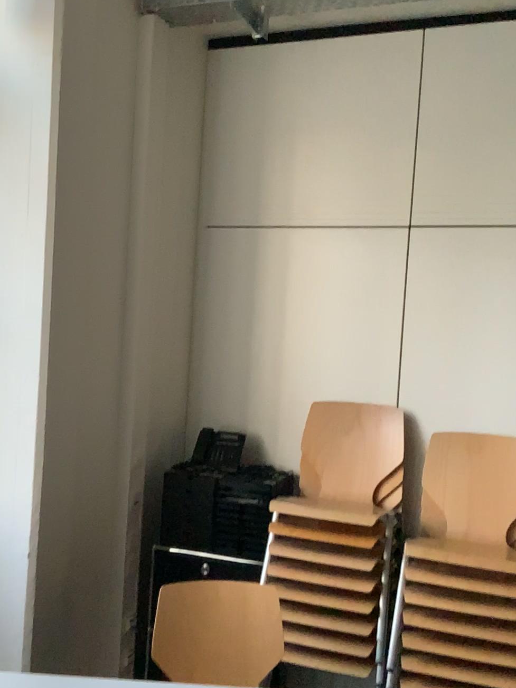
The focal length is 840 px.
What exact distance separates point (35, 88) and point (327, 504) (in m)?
1.99

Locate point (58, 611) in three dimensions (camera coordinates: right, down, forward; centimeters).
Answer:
(-76, 102, 320)

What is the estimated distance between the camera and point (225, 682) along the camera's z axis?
8.84 ft

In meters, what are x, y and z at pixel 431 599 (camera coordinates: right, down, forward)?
(0.61, 0.90, 2.98)

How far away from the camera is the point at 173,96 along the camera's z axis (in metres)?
3.81

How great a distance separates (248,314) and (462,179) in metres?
1.11

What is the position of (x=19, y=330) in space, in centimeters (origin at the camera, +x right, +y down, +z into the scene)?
(-86, -5, 303)

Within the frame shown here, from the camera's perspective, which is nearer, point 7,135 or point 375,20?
point 7,135

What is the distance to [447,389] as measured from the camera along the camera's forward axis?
3.53 metres

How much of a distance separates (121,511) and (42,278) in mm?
1036

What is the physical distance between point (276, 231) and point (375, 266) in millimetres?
495

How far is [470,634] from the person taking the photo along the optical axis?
2.95m

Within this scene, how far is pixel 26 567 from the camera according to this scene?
3040mm

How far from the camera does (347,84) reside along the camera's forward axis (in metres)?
3.69

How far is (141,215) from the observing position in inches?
138

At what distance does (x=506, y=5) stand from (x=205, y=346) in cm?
192

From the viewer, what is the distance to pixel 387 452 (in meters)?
3.48

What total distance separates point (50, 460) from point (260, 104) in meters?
1.87

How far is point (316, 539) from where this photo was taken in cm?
321
